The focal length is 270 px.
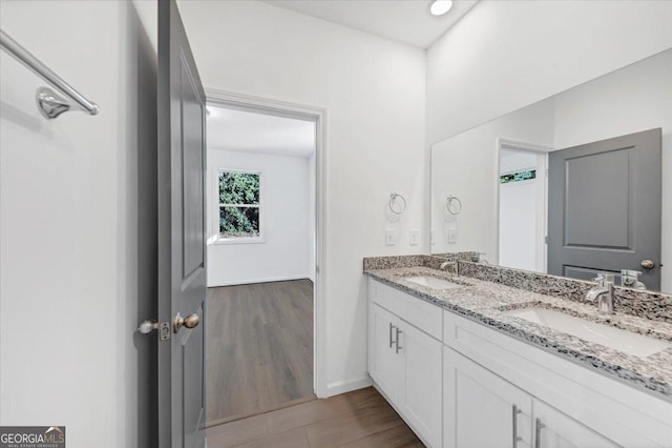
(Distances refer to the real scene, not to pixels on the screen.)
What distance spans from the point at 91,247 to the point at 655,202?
78.4 inches

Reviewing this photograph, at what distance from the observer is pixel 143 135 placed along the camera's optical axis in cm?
99

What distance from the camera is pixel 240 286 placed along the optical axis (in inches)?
204

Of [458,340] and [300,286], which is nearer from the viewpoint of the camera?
[458,340]

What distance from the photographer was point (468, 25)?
1898 millimetres

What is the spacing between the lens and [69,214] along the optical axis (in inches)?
24.4

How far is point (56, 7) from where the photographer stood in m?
0.58

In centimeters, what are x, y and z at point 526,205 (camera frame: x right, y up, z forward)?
(116, 11, 163)

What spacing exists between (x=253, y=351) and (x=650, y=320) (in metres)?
2.74

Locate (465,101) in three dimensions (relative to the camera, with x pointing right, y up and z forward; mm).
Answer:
(955, 900, 1963)

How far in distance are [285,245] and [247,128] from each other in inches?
100

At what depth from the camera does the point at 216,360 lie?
2467 mm

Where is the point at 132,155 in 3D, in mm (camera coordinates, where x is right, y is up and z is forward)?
(-675, 228, 885)

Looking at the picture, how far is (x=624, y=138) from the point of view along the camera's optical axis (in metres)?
1.17

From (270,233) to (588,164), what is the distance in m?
4.97

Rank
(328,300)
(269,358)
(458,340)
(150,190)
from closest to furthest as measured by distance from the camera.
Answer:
(150,190) < (458,340) < (328,300) < (269,358)

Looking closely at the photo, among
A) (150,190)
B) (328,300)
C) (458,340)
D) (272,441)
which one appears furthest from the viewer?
(328,300)

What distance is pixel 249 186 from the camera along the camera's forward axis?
5.34 m

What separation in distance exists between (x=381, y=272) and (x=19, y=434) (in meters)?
1.82

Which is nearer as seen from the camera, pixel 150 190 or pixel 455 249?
pixel 150 190

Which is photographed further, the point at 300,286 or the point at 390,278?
the point at 300,286

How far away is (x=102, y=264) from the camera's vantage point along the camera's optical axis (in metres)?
0.72

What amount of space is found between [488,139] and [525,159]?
1.00ft
